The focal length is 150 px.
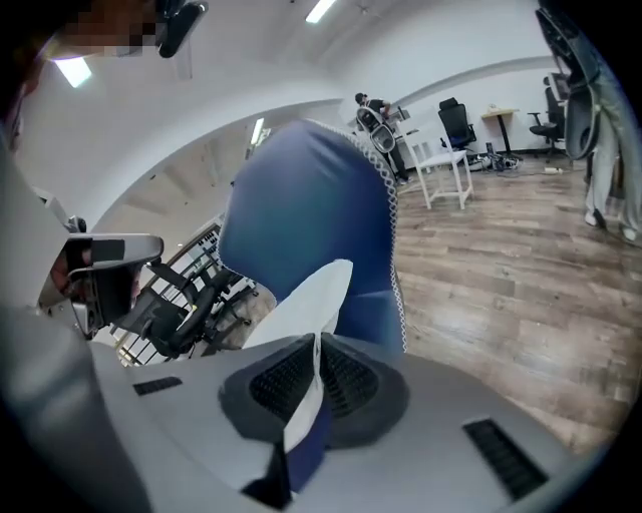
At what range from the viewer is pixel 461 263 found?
24.80 inches

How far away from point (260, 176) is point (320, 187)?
14.8 cm

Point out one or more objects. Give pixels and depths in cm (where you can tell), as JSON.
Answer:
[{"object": "cushion", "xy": [306, 302]}, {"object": "chair", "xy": [310, 199], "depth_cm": 25.8}]

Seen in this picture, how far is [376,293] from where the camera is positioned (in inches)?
11.13

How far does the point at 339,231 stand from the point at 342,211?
35mm

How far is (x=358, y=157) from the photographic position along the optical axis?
19.4 centimetres

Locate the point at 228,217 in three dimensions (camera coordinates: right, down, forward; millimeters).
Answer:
(-243, -107, 353)

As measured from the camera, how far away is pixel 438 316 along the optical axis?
52.1cm

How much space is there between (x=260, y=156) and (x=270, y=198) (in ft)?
0.33

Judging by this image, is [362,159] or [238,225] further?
[238,225]

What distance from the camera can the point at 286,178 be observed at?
0.867 feet

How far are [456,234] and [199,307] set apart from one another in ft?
5.71

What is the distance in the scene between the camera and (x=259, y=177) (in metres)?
0.29

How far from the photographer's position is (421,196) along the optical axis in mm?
1500

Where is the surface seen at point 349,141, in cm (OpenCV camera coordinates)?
(4.2, -17.3, 19.0)

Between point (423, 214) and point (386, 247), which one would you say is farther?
point (423, 214)

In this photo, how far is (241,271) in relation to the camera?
1.279ft

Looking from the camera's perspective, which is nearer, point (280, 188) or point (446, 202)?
point (280, 188)
